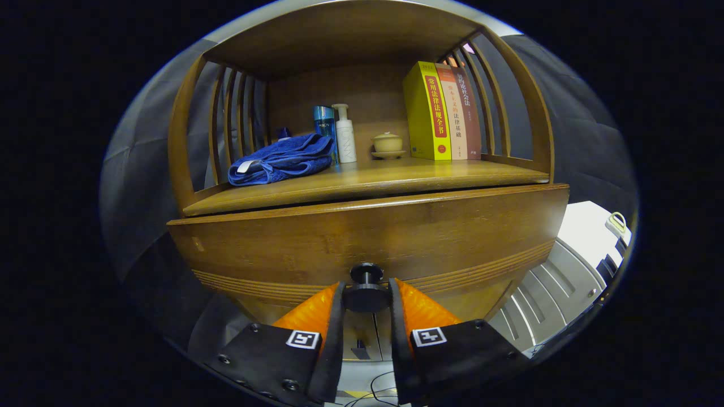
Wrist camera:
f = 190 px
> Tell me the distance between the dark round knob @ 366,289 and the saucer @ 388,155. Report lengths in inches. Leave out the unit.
14.6
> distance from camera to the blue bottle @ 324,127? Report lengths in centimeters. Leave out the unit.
39.7
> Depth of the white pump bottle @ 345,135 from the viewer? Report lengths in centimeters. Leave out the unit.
42.6
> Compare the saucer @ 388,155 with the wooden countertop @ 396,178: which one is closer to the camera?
wooden countertop
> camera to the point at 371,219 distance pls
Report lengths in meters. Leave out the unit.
0.137
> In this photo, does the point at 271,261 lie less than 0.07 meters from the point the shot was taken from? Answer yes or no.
no
